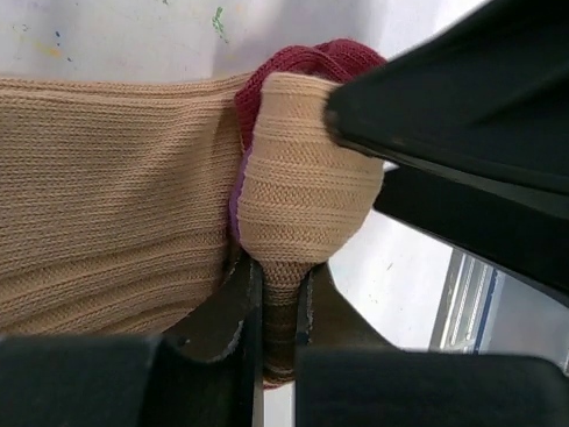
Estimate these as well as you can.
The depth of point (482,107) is 9.3 cm.
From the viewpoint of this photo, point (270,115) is 11.6 cm away.
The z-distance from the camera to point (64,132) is 11.0 cm.
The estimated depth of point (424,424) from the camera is 3.0 cm.
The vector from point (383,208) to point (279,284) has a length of 5.9 cm.
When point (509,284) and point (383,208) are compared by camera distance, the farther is point (509,284).
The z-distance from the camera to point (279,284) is 10.9 cm.
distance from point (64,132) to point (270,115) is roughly 4.9 cm
